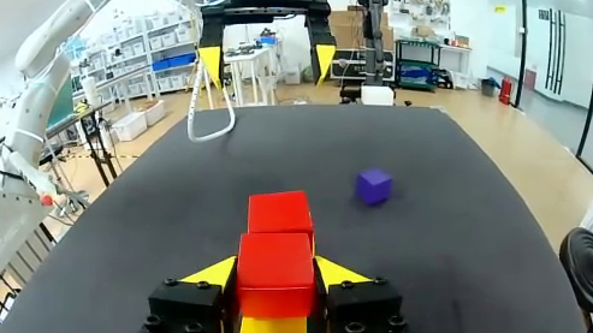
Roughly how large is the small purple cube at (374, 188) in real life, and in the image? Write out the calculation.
Actual size ≈ 4.4 cm
Edges: (374, 168), (374, 204)
Apparent size = 204 - 168 = 36 px
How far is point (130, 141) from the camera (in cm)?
258.6
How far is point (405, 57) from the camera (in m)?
3.53
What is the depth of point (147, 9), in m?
3.58
